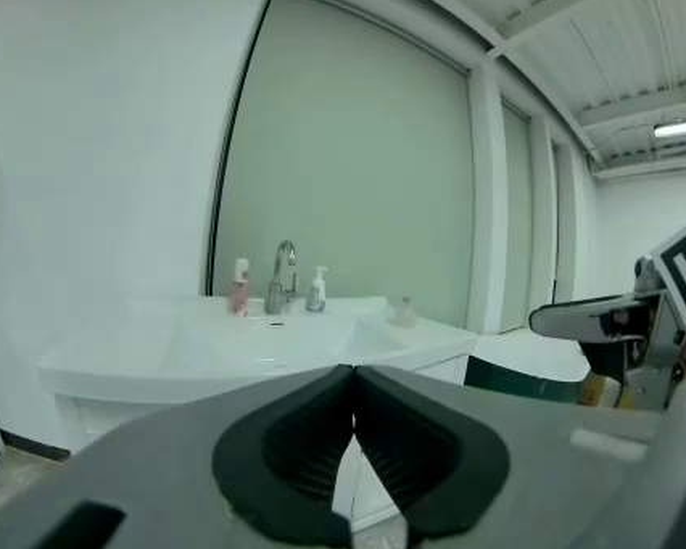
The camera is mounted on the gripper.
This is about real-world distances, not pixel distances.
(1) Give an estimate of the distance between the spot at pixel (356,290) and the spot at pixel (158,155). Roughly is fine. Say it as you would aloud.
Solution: One hundred one centimetres.
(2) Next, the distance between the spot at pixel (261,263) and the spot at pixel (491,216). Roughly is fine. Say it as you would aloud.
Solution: One hundred forty-five centimetres.
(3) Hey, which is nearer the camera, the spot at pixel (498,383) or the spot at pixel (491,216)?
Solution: The spot at pixel (498,383).
